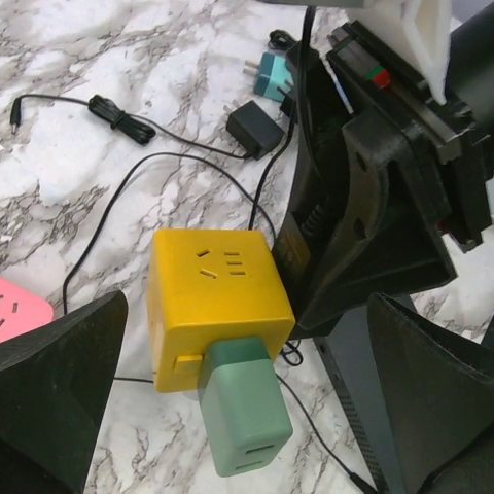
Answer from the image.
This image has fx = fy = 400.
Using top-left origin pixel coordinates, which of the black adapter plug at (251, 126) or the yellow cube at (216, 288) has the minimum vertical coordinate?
the black adapter plug
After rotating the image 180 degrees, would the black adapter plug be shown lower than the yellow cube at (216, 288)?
yes
